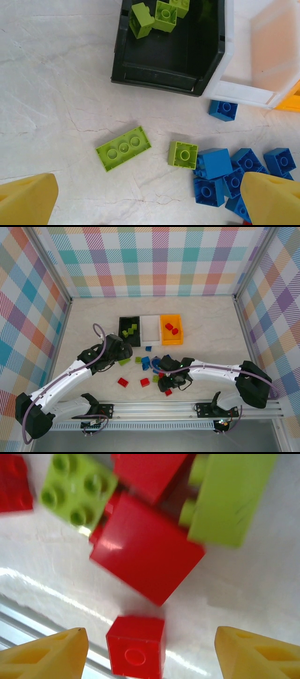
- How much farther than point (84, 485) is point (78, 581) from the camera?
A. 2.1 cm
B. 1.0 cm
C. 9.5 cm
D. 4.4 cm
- D. 4.4 cm
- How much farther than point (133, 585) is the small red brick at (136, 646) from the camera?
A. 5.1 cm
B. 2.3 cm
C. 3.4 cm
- B. 2.3 cm
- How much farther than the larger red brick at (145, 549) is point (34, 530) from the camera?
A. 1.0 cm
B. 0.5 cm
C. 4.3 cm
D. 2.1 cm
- C. 4.3 cm
